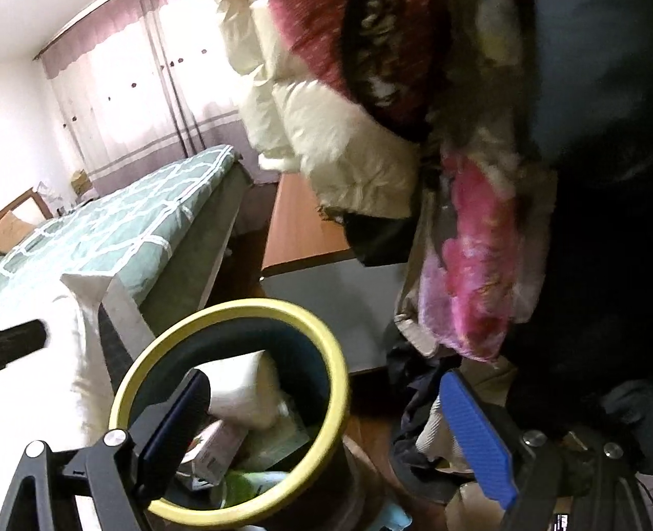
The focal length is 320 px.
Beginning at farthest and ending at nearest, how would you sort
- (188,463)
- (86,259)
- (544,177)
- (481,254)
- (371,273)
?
(86,259) > (371,273) > (188,463) > (481,254) > (544,177)

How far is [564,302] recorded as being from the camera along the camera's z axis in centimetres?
15.0

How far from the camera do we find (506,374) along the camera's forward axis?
0.289 m

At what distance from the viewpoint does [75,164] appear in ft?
8.469

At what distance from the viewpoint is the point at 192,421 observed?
3.44 inches

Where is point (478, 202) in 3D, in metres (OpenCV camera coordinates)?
(0.081, -0.035, 0.152)

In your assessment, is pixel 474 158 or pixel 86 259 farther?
pixel 86 259

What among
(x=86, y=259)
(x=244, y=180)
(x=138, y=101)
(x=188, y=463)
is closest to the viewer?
(x=188, y=463)

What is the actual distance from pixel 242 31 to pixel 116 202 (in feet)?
6.484

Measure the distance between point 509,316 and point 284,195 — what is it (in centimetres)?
85.6

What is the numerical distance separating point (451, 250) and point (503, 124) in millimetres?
107

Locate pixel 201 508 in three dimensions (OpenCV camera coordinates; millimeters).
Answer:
(-131, 249, 235)

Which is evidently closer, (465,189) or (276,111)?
(465,189)

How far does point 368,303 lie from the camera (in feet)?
2.256

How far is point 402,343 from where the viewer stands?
0.720 m

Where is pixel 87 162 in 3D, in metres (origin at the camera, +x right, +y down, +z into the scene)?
(-2.604, -1.189, 2.594)

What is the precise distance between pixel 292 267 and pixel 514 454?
0.590 metres

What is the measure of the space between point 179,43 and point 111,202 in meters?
1.669

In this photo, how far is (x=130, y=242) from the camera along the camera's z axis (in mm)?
972

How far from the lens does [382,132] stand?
210 mm

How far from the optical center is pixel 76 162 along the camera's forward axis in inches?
101.33

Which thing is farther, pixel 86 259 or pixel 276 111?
pixel 86 259

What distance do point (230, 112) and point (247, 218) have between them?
1.113 m
